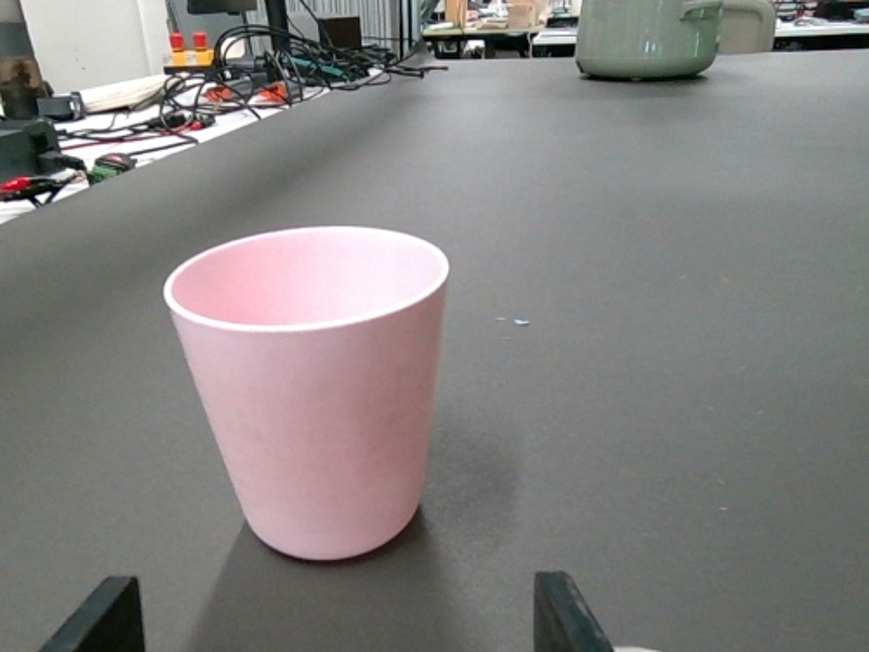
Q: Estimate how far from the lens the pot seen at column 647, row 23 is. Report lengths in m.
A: 1.112 m
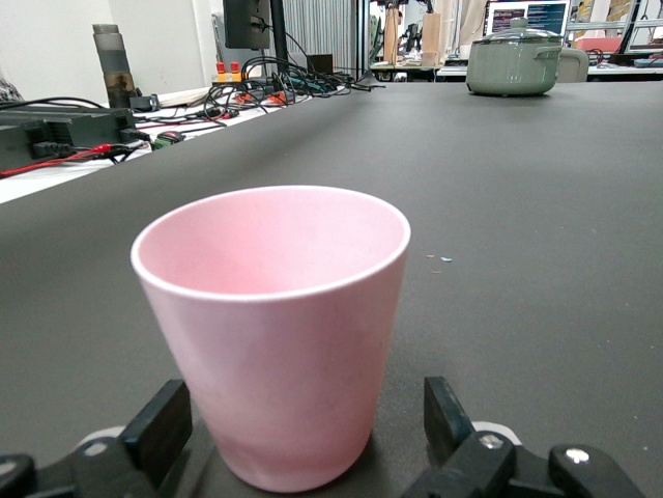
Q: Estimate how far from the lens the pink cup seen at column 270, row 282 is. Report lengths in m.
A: 0.151 m
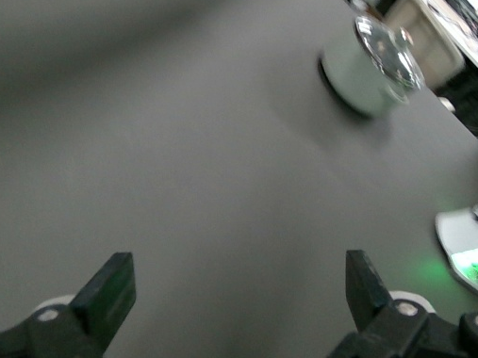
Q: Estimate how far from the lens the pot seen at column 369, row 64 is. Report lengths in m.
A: 0.836 m
